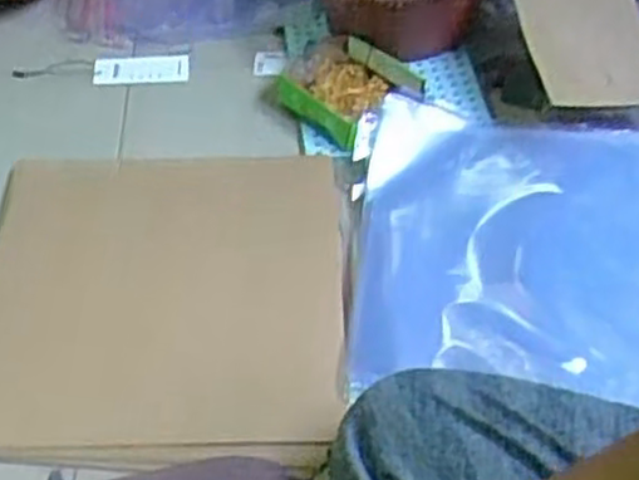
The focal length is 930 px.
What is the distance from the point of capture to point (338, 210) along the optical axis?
0.73 meters

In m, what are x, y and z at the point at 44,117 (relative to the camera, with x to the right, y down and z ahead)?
(-0.252, -0.112, 0.843)

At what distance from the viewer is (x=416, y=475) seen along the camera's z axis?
472 millimetres

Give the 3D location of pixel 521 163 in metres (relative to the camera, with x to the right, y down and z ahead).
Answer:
(0.160, -0.060, 0.742)

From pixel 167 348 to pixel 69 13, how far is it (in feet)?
1.39

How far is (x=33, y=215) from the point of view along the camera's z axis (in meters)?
0.68

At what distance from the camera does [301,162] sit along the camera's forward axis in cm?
74.7

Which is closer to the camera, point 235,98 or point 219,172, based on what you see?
point 219,172

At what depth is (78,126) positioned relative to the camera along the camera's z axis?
84.9 centimetres

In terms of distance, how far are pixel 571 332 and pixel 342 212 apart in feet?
0.63

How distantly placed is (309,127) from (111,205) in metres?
0.18

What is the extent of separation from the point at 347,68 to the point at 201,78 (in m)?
0.14

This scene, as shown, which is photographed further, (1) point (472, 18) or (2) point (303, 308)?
(1) point (472, 18)

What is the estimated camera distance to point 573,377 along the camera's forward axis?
61.3 centimetres

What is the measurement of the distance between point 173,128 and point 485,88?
0.28 meters

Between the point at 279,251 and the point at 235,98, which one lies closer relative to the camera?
the point at 279,251

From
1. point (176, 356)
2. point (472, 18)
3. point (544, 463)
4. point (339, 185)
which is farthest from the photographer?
point (472, 18)

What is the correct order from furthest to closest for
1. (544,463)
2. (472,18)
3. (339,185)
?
(472,18)
(339,185)
(544,463)

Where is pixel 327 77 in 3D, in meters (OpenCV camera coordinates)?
(0.007, -0.145, 0.829)

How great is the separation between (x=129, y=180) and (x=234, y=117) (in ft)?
0.49

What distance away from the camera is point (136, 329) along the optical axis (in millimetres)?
672

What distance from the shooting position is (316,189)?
73.5 centimetres

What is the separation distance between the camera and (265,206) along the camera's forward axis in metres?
0.72
